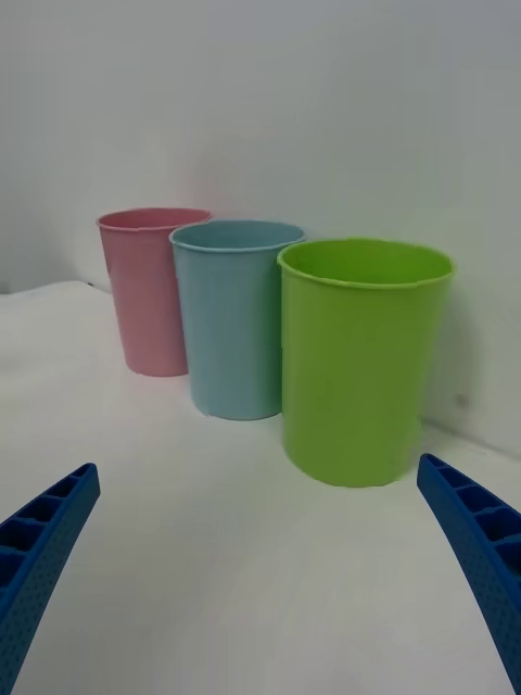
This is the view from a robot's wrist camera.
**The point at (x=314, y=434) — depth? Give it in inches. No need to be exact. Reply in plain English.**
The range from the camera to the point at (x=314, y=434) is 17 inches.

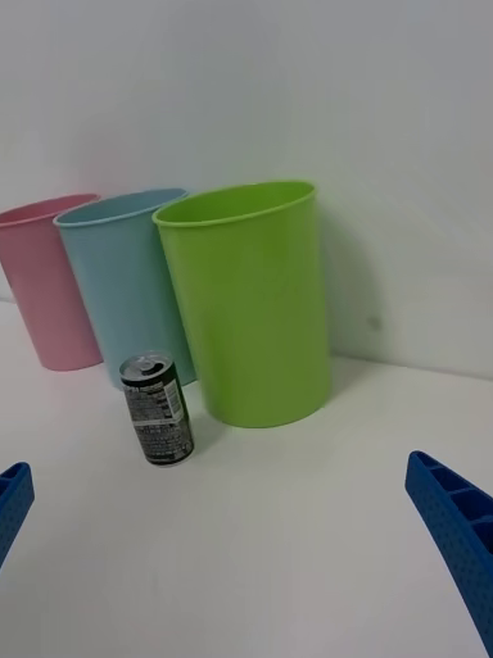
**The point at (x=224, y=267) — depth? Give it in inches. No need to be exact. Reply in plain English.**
The range from the camera to the point at (x=224, y=267) is 18 inches.

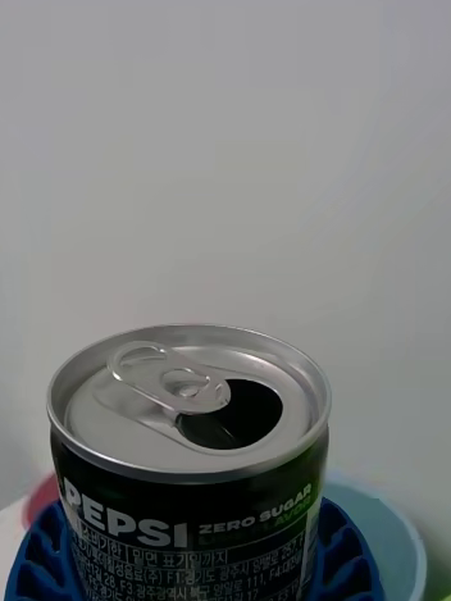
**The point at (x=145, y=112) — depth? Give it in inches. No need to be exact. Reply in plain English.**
The range from the camera to the point at (x=145, y=112) is 15 inches.

